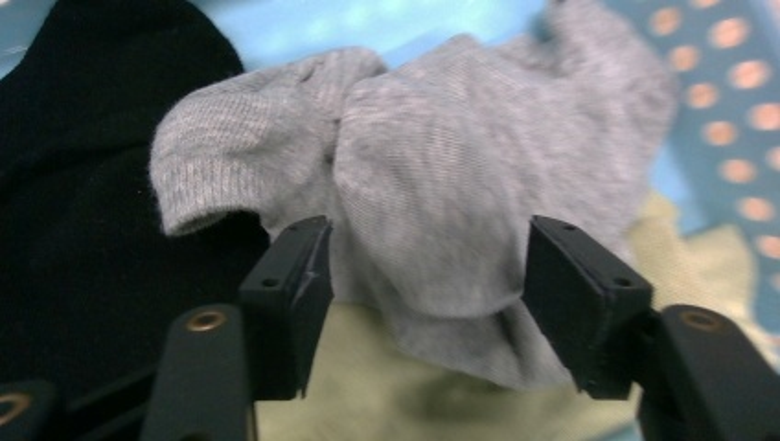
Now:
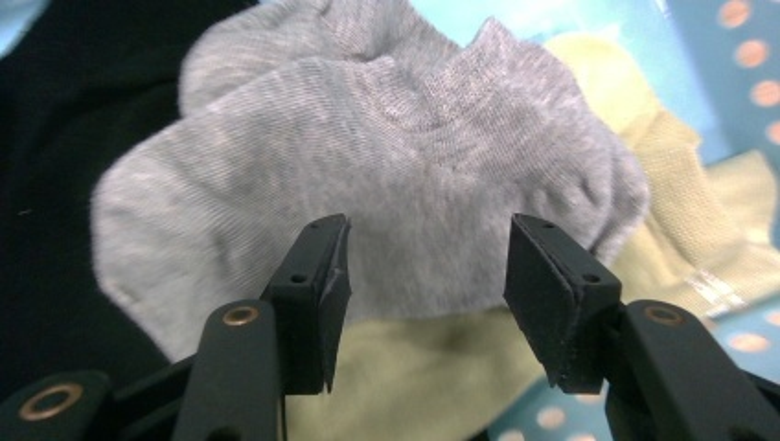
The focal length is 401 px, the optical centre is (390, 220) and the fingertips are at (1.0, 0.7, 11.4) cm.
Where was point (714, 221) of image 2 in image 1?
[693, 294]
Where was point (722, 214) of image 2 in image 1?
[700, 287]
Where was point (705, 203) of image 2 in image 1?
[684, 276]
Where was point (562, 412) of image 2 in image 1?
out of view
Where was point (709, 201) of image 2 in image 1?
[687, 274]
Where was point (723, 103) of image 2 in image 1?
[699, 179]
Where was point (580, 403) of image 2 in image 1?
out of view
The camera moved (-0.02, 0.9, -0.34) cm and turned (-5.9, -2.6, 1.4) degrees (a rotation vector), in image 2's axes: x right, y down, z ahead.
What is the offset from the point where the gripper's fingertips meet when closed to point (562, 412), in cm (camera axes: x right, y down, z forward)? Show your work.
Same point in image 1: out of view, so can't triangulate
Estimated depth ≈ 12.4 cm
Right of the camera = (x - centre x) * depth / focal length = (562 - 390) * 12.4 / 401 = 5.3 cm
Down from the camera = (y - centre y) * depth / focal length = (412 - 220) * 12.4 / 401 = 5.9 cm
Offset = (right, down, depth) - fingertips = (5.3, 5.9, 12.4) - (1.0, 0.7, 11.4) = (4.3, 5.2, 1.0) cm
Would the fingertips close on that exact spot? no
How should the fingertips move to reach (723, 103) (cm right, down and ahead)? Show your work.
Same point in image 1: (699, 179)
Lens distortion: small
Without the rotation = (699, 179) rotated by (5.9, 2.6, -1.4) degrees = (733, 126)
Shift in y = 126 - 103 = 23 px
Pixels from centre = 126 - 220 = -94 px
Depth = (focal length * move down - pixels from centre * move ahead) / shift = (401 * 0.9 - (-94) * (-0.34)) / 23 = (360.9 - 31.96) / 23 = 328.94 / 23 = 14.3 cm
Right of the camera = (x - centre x) * depth / focal length = (723 - 390) * 14.3 / 401 = 11.9 cm
Down from the camera = (y - centre y) * depth / focal length = (103 - 220) * 14.3 / 401 = -4.2 cm
Offset = (right, down, depth) - fingertips = (11.9, -4.2, 14.3) - (1.0, 0.7, 11.4) = (10.9, -4.9, 2.9) cm
Would the fingertips close on that exact spot? no
